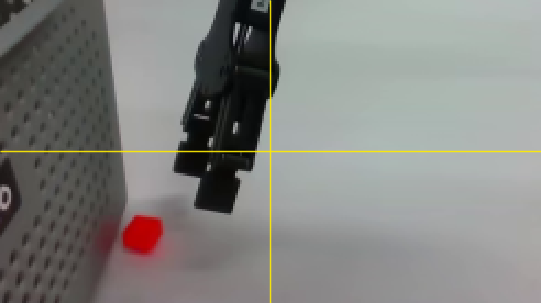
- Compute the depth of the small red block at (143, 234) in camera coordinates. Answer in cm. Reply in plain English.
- Relative to the camera, the small red block at (143, 234) sits at a depth of 38.0 centimetres.
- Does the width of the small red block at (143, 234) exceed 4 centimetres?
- no
